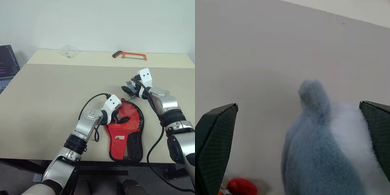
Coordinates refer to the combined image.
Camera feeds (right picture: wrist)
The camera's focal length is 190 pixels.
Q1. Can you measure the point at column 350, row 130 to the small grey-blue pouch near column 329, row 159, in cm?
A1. 1.9 centimeters

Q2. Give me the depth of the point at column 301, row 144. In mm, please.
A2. 96 millimeters

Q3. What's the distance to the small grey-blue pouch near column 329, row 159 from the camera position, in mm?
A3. 85 millimeters

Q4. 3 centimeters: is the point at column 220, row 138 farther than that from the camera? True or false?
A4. True

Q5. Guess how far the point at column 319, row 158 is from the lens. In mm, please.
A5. 87 millimeters

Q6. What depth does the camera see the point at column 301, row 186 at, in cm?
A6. 8.6 centimeters

